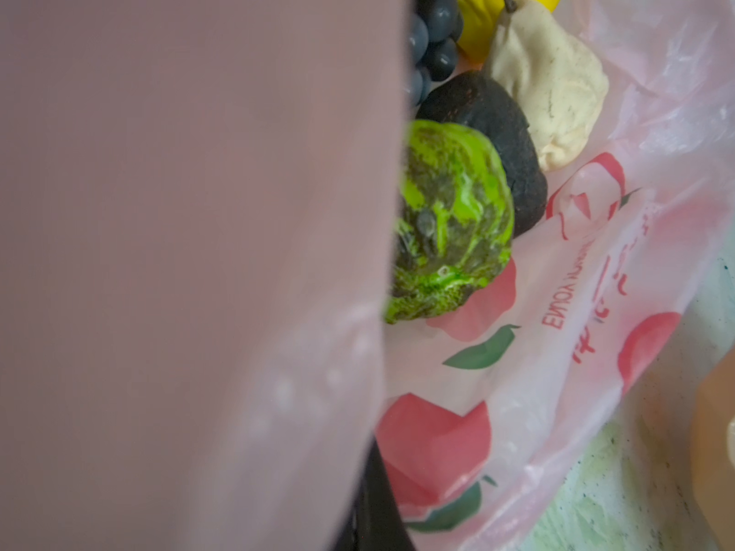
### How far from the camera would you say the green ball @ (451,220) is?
roughly 10.5 cm

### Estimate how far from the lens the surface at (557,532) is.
roughly 16.9 cm

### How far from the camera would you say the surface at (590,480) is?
roughly 18.8 cm

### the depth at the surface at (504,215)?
roughly 11.1 cm

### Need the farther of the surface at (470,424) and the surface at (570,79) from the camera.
the surface at (570,79)

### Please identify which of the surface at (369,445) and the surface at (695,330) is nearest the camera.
the surface at (369,445)

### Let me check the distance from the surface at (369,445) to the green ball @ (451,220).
roughly 6.9 cm

